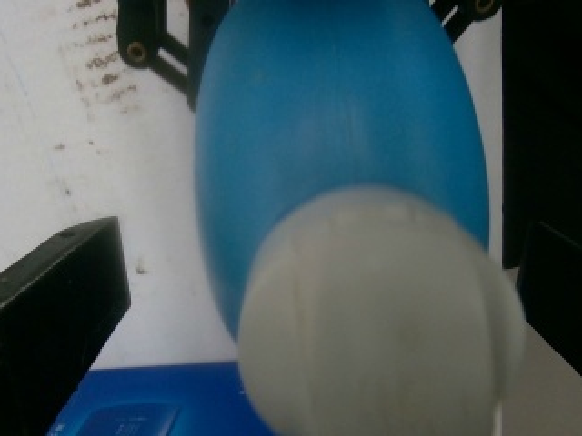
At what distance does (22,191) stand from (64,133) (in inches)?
2.26

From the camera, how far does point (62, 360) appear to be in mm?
71

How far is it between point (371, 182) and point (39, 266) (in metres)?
0.067

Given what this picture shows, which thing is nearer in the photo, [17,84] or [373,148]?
[373,148]

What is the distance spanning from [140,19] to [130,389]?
27.7 cm

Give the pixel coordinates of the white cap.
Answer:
(381, 309)

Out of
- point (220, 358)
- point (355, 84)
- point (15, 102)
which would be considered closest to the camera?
point (355, 84)

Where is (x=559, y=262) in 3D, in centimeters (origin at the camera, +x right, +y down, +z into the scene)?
(5.5, 0.9, 8.2)

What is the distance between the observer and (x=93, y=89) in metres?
0.252

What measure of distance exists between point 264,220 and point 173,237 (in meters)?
0.211

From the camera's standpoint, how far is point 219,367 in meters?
0.306

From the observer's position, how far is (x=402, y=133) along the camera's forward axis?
85 millimetres

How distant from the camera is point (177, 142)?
0.260 meters

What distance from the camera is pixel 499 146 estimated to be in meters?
0.250

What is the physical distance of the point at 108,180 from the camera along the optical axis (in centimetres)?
27.1

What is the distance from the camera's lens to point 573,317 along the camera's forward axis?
0.080 meters

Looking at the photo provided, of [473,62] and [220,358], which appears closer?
[473,62]

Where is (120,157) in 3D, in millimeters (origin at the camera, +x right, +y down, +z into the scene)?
(-116, -42, 265)
